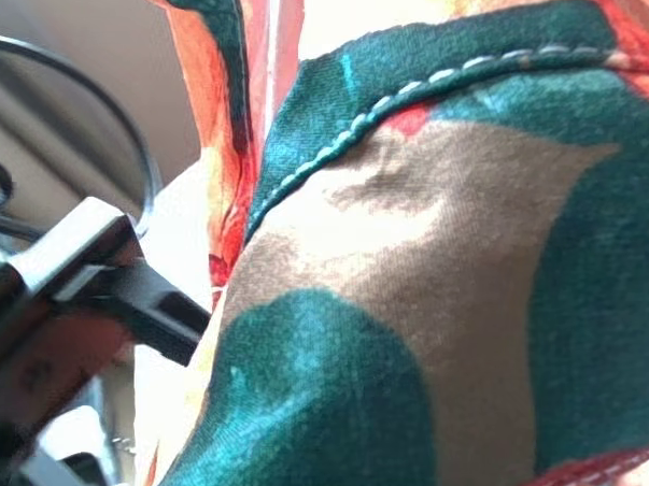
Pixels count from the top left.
Of the spot at pixel <160, 123> and the spot at pixel <80, 351>, the lower depth value goes to the spot at pixel <80, 351>.
The z-distance from the camera to the spot at pixel <58, 155> is 144 centimetres.
The z-distance from the camera to the spot at pixel <78, 134> is 146 centimetres.
Measured from the camera, the spot at pixel <118, 18> is 146 centimetres away.
The straight-line distance between the spot at pixel <78, 134> and the spot at pixel <118, 18> is 26 centimetres.
Seen from the camera, the spot at pixel <44, 109> lies at a depth of 140 centimetres.
The spot at pixel <13, 5> appears at a camera distance of 133 centimetres.
